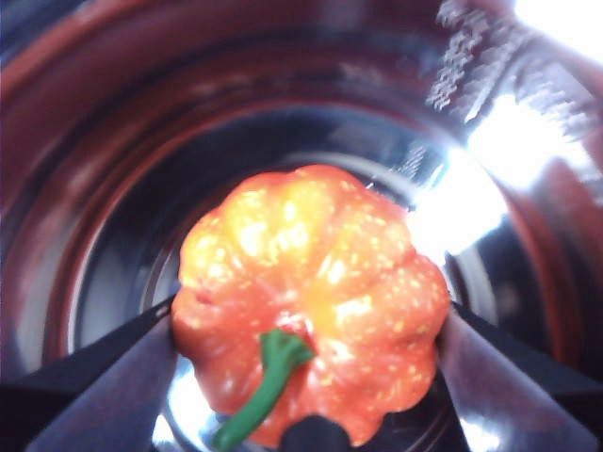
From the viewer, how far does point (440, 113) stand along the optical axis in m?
0.157

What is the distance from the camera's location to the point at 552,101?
5.01 inches

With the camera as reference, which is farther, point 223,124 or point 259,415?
point 223,124

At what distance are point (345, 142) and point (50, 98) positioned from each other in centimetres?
10.8

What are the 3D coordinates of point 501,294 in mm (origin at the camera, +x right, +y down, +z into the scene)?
(73, 27, 162)

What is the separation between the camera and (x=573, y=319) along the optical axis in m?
0.138

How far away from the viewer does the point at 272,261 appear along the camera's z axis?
0.106m

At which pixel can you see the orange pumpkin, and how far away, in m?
(320,265), 0.107 m

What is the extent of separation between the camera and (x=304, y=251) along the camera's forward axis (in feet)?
0.344

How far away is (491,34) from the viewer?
0.124 meters

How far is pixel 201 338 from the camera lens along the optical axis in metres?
0.113

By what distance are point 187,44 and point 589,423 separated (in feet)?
0.488

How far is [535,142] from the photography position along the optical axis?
0.456ft

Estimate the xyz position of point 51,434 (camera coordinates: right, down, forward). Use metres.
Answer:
(-0.047, 0.039, 0.078)

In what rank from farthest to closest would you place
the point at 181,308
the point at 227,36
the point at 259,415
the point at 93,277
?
the point at 93,277 > the point at 227,36 > the point at 181,308 > the point at 259,415

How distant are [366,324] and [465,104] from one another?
0.293 feet

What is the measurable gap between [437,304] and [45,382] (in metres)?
0.089

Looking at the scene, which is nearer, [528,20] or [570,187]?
[528,20]
